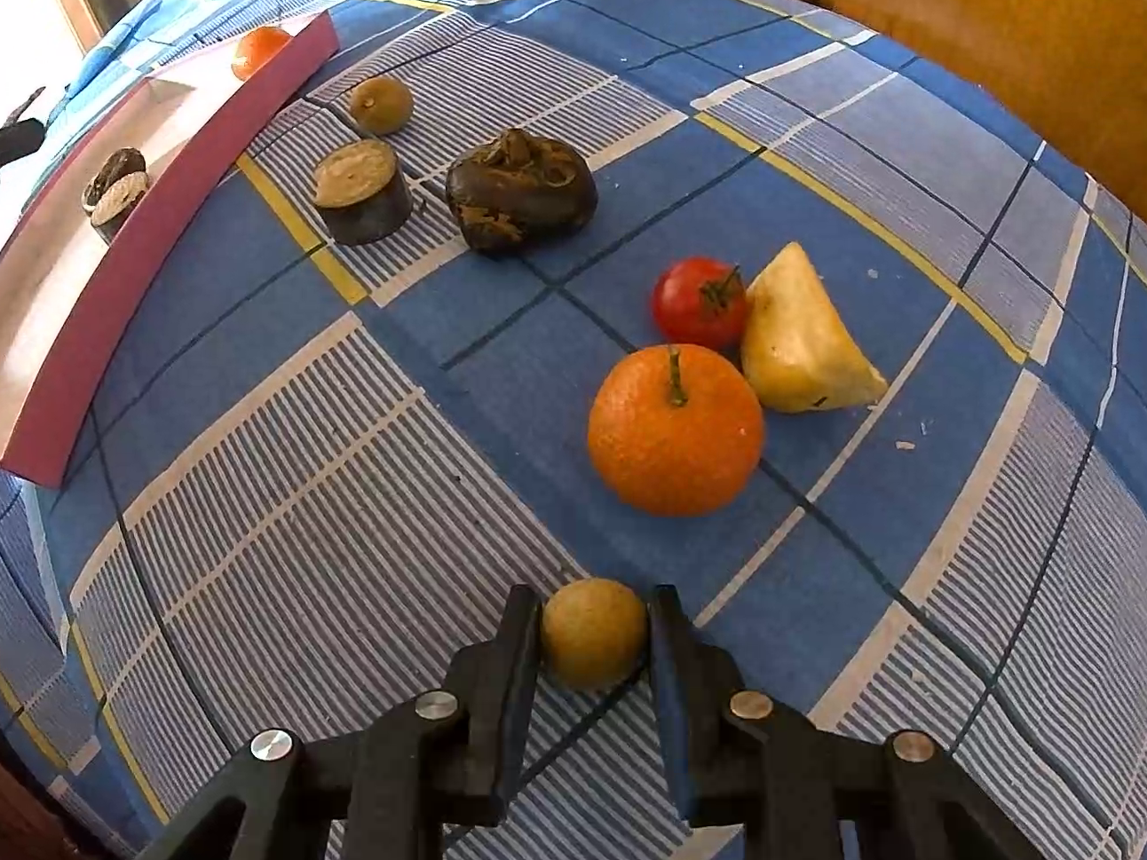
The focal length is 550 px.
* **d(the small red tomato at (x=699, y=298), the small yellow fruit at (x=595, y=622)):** 8.3 centimeters
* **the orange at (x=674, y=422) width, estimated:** 3.8 centimeters
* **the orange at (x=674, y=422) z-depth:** 10.8 centimeters
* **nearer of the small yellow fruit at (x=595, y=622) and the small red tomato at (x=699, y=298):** the small yellow fruit
